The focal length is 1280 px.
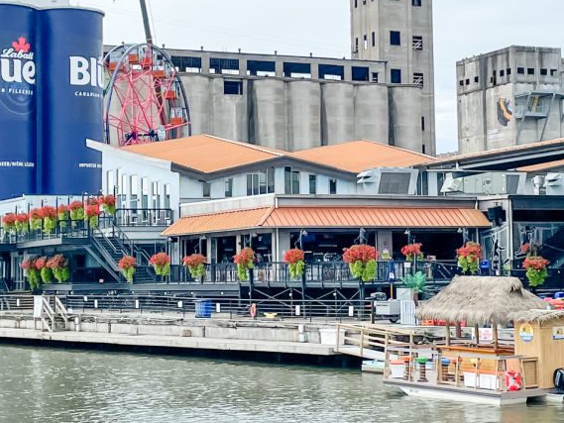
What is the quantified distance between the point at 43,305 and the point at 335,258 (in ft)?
54.1

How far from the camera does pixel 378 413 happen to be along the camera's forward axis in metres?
38.9

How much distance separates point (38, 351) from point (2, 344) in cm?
673

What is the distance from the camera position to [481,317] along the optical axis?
40.6 metres

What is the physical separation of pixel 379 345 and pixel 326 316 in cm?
1003

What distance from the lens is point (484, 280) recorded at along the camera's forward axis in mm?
42049

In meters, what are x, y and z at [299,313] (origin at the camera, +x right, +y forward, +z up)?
(0.81, 57.57, -4.58)

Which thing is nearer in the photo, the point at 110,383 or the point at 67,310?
the point at 110,383

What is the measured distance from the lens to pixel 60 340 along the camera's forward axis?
66.8 meters

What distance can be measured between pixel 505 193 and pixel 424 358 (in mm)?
28236

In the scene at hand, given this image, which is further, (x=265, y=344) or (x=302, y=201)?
(x=302, y=201)

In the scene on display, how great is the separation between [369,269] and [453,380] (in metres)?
17.9

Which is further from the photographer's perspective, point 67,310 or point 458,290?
point 67,310

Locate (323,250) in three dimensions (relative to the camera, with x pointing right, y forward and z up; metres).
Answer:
(2.27, 69.70, -2.11)

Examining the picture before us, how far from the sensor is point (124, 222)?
7890cm

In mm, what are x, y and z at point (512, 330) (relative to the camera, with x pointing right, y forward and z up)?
(8090, 44650, -4170)

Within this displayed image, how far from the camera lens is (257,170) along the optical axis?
80.0 metres

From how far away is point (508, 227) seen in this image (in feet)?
220

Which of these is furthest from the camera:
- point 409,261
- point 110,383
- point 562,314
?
point 409,261

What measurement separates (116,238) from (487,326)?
40159 millimetres

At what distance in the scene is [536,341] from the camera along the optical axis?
3946 cm

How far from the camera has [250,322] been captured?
55.9 metres

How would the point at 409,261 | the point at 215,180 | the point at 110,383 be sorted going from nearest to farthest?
1. the point at 110,383
2. the point at 409,261
3. the point at 215,180
